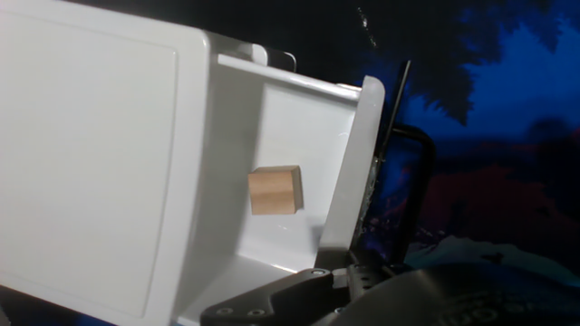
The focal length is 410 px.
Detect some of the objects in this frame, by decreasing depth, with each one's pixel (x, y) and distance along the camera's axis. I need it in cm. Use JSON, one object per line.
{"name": "wooden block", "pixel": [273, 190], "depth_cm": 28.5}
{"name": "white plastic drawer unit", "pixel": [130, 144], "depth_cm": 22.1}

